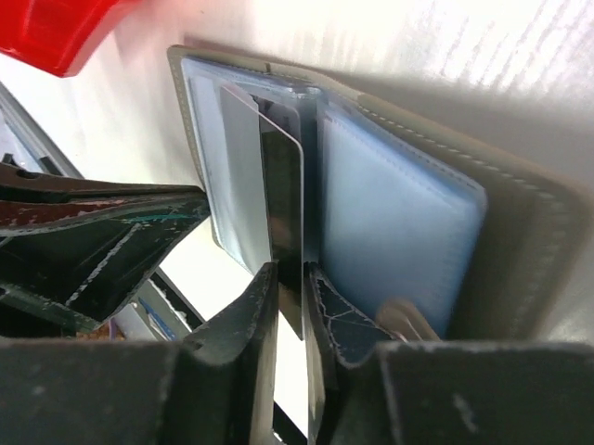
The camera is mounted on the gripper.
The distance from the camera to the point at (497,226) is 3.8 inches.
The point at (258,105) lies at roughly 4.8 inches from the camera.
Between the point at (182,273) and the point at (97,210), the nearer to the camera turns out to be the point at (97,210).
